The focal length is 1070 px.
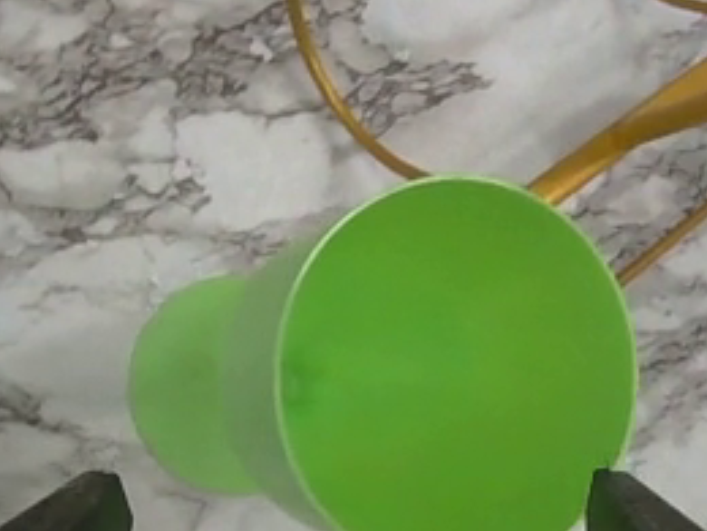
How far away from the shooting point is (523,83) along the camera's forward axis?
427 mm

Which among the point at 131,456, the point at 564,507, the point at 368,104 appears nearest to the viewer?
the point at 564,507

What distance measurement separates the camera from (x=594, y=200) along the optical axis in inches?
17.11

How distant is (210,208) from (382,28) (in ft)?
0.317

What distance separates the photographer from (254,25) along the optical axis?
1.266 feet

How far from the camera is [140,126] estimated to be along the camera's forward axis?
1.200 feet

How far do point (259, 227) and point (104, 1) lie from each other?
0.295 feet

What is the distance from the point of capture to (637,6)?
0.454 m

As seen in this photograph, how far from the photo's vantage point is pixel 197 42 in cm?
37.7

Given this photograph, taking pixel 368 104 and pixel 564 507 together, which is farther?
pixel 368 104

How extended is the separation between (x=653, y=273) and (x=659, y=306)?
1.4cm

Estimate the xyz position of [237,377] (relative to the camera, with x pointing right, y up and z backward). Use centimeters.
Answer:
(-2.4, -2.4, -22.4)

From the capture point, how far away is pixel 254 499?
0.366 meters

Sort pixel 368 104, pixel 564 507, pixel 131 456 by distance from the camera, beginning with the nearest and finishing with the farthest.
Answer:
1. pixel 564 507
2. pixel 131 456
3. pixel 368 104

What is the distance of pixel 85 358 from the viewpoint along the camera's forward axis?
350 millimetres

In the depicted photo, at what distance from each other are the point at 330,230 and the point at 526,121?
0.769 ft

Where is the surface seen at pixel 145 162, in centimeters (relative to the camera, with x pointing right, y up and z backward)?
(-6.9, 3.4, -36.5)

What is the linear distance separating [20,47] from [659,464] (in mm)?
290

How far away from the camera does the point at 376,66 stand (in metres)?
0.402

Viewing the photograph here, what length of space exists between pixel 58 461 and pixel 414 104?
7.16 inches

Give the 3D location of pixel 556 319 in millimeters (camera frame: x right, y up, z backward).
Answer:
(47, -13, -247)

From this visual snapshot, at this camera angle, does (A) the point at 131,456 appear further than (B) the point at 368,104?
No
